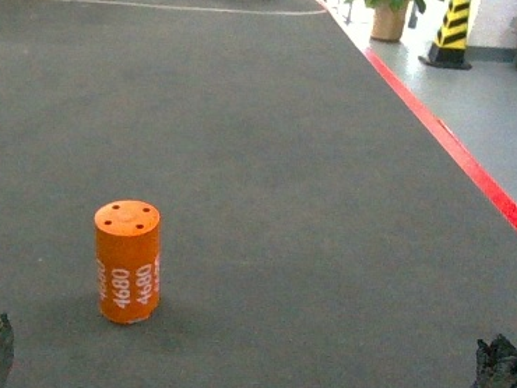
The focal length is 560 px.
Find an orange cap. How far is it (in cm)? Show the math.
Pixel: (129, 261)
Edges: (127, 200), (127, 324)
Apparent size = 324 - 200 = 124 px
Physical size ≈ 8.6 cm
Distance from the camera = focal length · physical size / apparent size = 560 · 8.6 / 124 = 38.8 cm
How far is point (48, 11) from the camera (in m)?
1.119
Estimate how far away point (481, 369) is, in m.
0.095
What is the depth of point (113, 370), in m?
0.354
